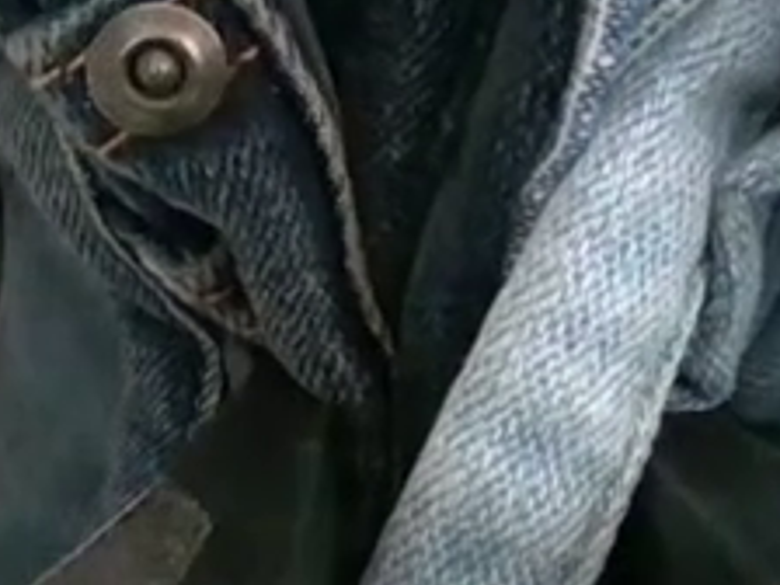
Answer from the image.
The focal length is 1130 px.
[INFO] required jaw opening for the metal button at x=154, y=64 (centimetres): 1.1
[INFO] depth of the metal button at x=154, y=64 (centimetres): 8.7
